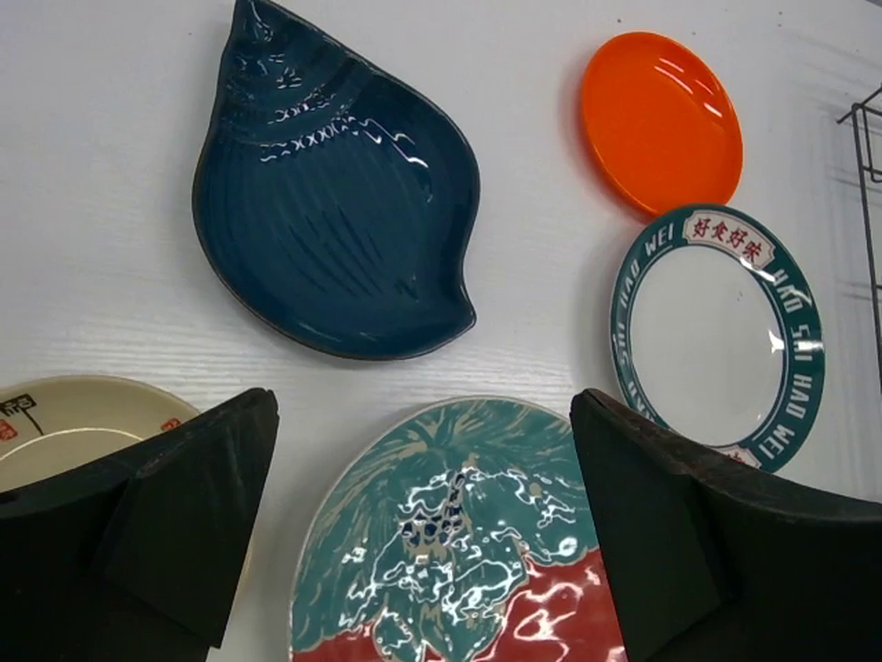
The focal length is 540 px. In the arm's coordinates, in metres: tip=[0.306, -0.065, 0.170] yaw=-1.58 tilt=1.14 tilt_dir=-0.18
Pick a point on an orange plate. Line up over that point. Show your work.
Orange plate: at (663, 131)
Going straight down, the gripper lands at: (336, 427)
Offset right in the image ~ 0.239 m
Offset up in the image ~ 0.226 m
Image right, in the arm's axes = (cos(yaw), sin(yaw)) = (cos(-1.58), sin(-1.58)) = (-0.009, -1.000)
Image up, in the arm's axes = (-sin(yaw), cos(yaw)) = (1.000, -0.009)
Move = offset right * image right + offset up * image up = 0.239 * (-0.009, -1.000) + 0.226 * (1.000, -0.009) = (0.224, -0.241) m
New position = tip + move = (0.306, -0.065) + (0.224, -0.241) = (0.530, -0.306) m
Length of the move = sqrt(0.224**2 + (-0.241)**2) = 0.329 m
Lined up to begin with (within 0.02 m)? 0.329 >= 0.02, so no
